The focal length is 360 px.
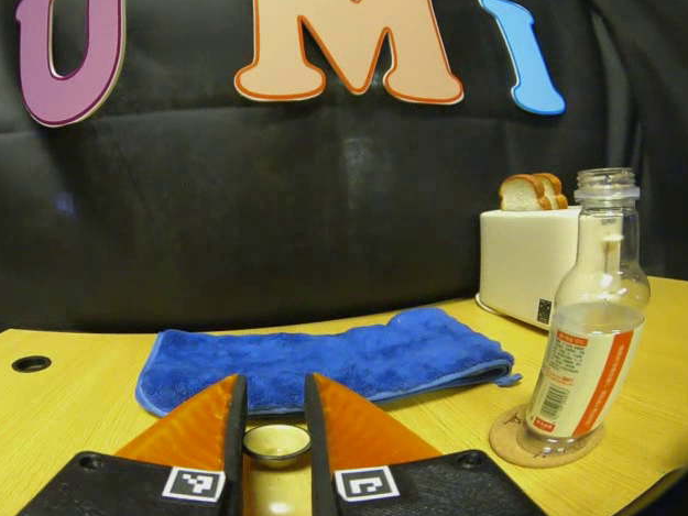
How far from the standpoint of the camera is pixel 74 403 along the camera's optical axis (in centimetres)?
23.1

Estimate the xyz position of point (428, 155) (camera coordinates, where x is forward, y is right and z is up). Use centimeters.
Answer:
(47.2, 12.5, 16.0)

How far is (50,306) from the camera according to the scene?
0.371 metres

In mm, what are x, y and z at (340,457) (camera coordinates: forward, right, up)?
(89, 2, -67)

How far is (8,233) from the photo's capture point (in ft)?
1.071

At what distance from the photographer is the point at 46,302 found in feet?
1.206

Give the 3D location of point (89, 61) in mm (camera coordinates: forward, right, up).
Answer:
(268, -287, 260)

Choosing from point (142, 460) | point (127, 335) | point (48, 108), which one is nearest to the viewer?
point (142, 460)

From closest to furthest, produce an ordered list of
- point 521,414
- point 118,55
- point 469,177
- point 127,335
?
point 521,414
point 118,55
point 127,335
point 469,177

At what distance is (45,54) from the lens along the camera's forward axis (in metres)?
0.270

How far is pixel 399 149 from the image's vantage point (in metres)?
0.457

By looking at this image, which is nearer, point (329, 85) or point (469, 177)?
point (329, 85)

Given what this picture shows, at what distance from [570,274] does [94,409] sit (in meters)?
0.378

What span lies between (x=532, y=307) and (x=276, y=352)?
309 mm

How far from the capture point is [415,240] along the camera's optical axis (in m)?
0.499

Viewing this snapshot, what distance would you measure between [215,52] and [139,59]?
104mm

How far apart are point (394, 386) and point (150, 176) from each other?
1.252 ft

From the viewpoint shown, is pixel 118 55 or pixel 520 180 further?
pixel 520 180

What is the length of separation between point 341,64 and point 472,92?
22.1cm

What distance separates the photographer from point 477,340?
32.2cm

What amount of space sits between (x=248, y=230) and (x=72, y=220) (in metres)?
0.244

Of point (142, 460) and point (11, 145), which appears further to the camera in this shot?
point (11, 145)

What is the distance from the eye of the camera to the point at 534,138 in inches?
20.39
